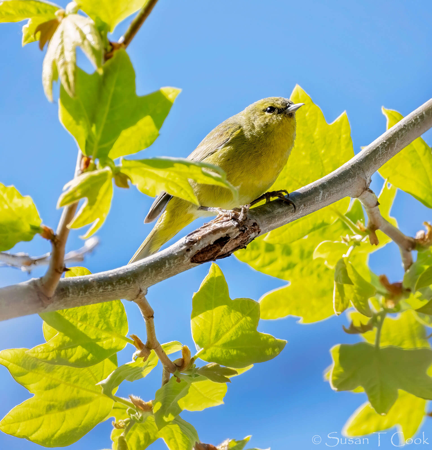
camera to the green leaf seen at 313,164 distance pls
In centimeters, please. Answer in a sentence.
The green leaf seen at 313,164 has a depth from the camera of 27.0 cm.
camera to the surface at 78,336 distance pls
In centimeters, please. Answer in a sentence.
The surface at 78,336 has a depth from the camera of 22.6 cm.
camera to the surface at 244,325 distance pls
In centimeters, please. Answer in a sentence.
The surface at 244,325 has a depth from the camera of 23.3 cm.
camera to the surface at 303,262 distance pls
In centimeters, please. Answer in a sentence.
The surface at 303,262 has a depth from the camera of 27.5 cm.
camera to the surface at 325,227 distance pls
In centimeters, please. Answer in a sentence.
The surface at 325,227 has a depth from the camera of 27.3 cm.
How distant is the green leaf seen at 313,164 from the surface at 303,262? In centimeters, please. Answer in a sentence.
A straight line from the surface at 303,262 to the green leaf seen at 313,164 would be 4.1 cm long.
